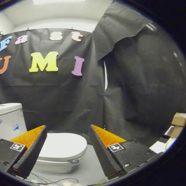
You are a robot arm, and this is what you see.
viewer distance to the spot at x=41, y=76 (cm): 92.3
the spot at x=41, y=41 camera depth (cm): 88.2
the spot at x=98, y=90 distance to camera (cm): 122.2
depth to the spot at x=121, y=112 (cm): 91.3
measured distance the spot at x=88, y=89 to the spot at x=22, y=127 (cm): 101.2
